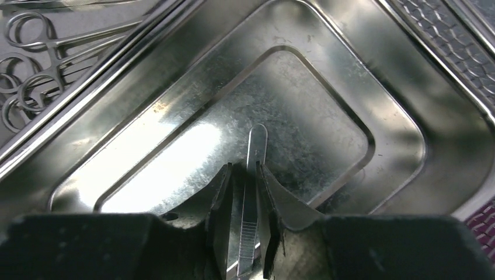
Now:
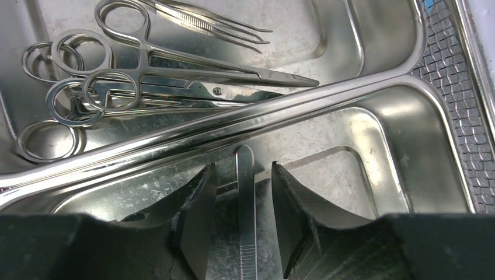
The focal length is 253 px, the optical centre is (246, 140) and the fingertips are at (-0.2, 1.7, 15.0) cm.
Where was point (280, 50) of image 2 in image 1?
out of view
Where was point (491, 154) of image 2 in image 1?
out of view
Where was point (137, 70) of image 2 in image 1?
[52, 67]
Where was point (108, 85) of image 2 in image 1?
[39, 89]
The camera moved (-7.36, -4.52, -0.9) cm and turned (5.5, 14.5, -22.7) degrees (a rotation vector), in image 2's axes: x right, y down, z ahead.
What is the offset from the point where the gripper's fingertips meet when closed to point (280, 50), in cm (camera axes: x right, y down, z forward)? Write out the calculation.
In image 1: out of view, so can't triangulate
Depth: about 17.2 cm
Right of the camera = (x - centre x) * depth / focal length = (280 - 246) * 17.2 / 253 = 2.3 cm
Down from the camera = (y - centre y) * depth / focal length = (50 - 140) * 17.2 / 253 = -6.1 cm
Offset = (right, down, depth) - fingertips = (2.3, -6.1, 17.2) - (-0.2, 1.7, 15.0) = (2.5, -7.8, 2.2) cm
Between the fingers? no
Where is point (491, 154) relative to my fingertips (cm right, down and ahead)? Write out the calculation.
In image 1: out of view, so can't triangulate
Depth: about 13.2 cm
Right of the camera = (x - centre x) * depth / focal length = (491 - 246) * 13.2 / 253 = 12.8 cm
Down from the camera = (y - centre y) * depth / focal length = (154 - 140) * 13.2 / 253 = 0.7 cm
Offset = (right, down, depth) - fingertips = (12.8, 0.7, 13.2) - (-0.2, 1.7, 15.0) = (13.0, -1.0, -1.8) cm
Between the fingers? no
